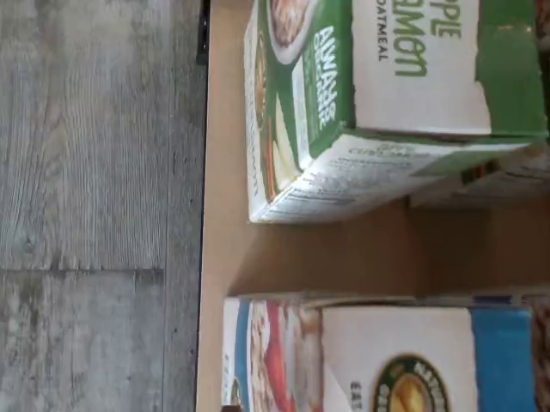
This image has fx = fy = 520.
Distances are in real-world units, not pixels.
Length of the straight line joining the point at (254, 193) and the point at (449, 363)? No need to be exact.
Answer: 18 cm
what is distance of the green-and-white oatmeal box at pixel (369, 95) to the camera
No need to be exact.
Answer: 15 cm
Is distance camera to the point at (150, 342) smaller than 20 cm?
Answer: no
Quick one: depth of the point at (254, 193)? No need to be exact.
Answer: 30 cm
From where this photo was taken, how far away is the point at (397, 131)? No need to be exact.
Answer: 15 cm
